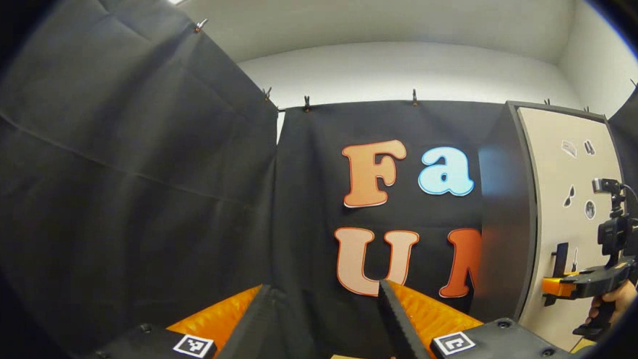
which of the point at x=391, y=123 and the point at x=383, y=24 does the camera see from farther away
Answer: Of the point at x=391, y=123 and the point at x=383, y=24, the camera is farther from the point at x=383, y=24.
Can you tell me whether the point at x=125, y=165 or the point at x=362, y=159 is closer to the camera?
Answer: Of the point at x=125, y=165 and the point at x=362, y=159, the camera is closer to the point at x=125, y=165.
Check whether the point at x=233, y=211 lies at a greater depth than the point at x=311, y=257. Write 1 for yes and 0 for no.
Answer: 0
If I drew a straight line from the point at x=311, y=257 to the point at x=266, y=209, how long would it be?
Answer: The distance separating the point at x=311, y=257 and the point at x=266, y=209 is roughly 32.4 centimetres.
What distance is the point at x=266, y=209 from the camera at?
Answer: The distance between the lens and the point at x=266, y=209 is 102.5 centimetres.
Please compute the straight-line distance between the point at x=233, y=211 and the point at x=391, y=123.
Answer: As the crow flies, the point at x=233, y=211 to the point at x=391, y=123 is 88.5 centimetres.
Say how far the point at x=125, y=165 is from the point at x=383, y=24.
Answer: Straight-line distance, the point at x=125, y=165 to the point at x=383, y=24: 240.4 centimetres.
